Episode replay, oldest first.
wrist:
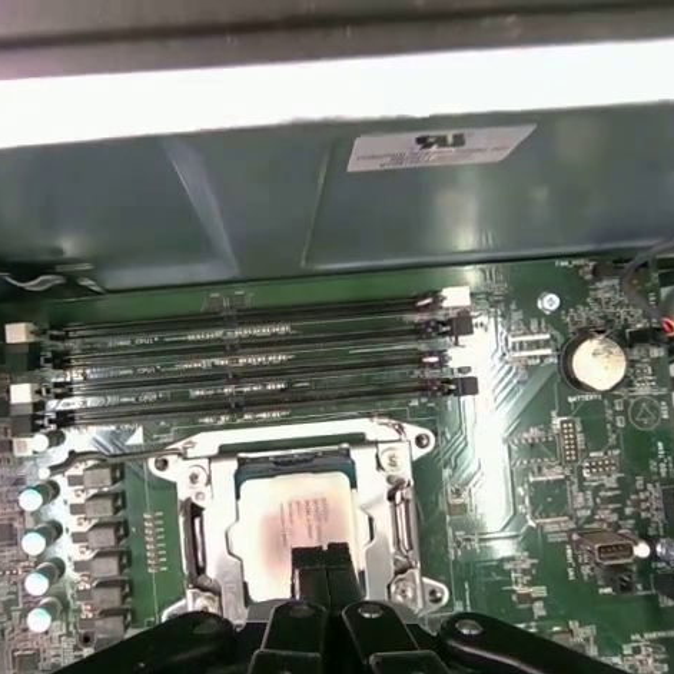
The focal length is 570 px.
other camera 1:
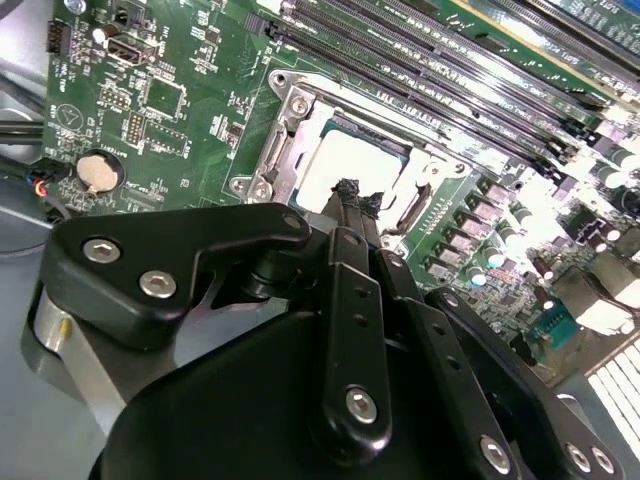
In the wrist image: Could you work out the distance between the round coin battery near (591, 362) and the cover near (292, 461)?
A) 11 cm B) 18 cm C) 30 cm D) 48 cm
A
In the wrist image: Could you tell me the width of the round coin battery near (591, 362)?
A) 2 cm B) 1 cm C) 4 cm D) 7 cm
A
